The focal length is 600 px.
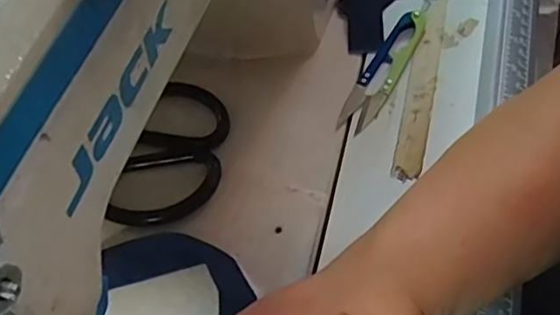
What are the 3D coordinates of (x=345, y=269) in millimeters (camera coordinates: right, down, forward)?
(31, 53, 281)

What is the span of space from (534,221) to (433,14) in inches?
7.52

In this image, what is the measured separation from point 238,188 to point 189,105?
2.82 inches

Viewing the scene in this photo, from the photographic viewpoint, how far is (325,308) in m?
0.269

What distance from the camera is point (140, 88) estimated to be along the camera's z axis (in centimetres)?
21.0

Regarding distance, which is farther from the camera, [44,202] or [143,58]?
[143,58]

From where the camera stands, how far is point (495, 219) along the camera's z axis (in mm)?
281

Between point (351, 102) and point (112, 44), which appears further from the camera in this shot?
point (351, 102)

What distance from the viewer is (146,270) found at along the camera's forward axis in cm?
35.2

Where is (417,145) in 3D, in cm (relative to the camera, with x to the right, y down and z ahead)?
(8.7, -0.8, 37.4)

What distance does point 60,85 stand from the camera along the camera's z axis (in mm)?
170

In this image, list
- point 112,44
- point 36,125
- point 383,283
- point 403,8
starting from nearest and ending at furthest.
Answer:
point 36,125
point 112,44
point 383,283
point 403,8

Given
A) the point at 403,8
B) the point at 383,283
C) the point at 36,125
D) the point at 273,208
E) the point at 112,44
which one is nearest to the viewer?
the point at 36,125

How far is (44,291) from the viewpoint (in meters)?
0.182

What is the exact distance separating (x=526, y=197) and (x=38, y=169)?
220 mm

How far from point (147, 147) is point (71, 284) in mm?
204

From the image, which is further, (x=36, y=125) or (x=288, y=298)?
(x=288, y=298)

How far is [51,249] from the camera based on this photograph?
18.2 centimetres

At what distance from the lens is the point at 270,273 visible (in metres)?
0.341

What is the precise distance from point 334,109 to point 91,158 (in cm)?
22.5

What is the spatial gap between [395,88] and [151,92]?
21.7 centimetres

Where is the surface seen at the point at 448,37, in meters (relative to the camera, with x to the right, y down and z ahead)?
(0.118, -0.084, 0.413)

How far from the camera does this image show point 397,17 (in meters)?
0.421
